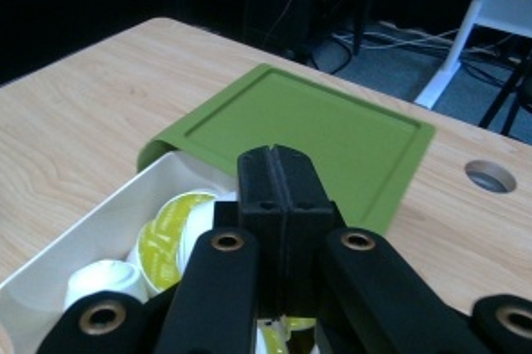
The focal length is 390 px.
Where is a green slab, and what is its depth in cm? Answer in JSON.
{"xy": [365, 142], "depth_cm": 24.5}
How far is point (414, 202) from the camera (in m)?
0.378
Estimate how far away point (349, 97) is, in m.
0.279
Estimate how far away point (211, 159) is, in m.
0.223
